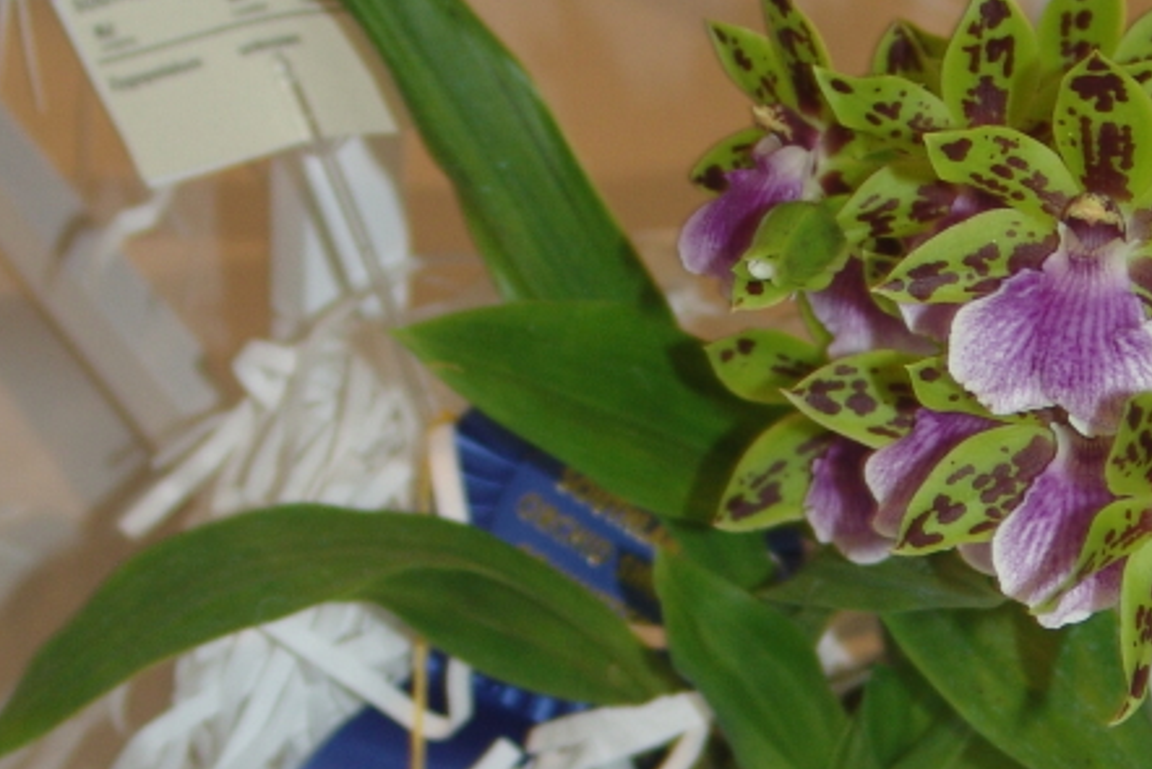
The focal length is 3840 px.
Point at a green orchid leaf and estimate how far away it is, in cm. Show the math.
Location: (327, 572)
Edges: (29, 663), (621, 616)
Size in the image = √((621 - 29)² + (663 - 616)²) = 594 px
Physical size ≈ 14.8 cm
Depth = focal length × physical size / size in the image = 3840 × 14.8 / 594 = 95.7 cm
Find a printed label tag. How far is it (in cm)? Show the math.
Location: (217, 58)
Edges: (61, 22), (384, 97)
Size in the image = √((384 - 61)² + (97 - 22)²) = 332 px
Physical size ≈ 9.8 cm
Depth = focal length × physical size / size in the image = 3840 × 9.8 / 332 = 113.3 cm
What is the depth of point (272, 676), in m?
1.08
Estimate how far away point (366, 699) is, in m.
1.07
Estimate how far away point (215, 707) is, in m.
1.09
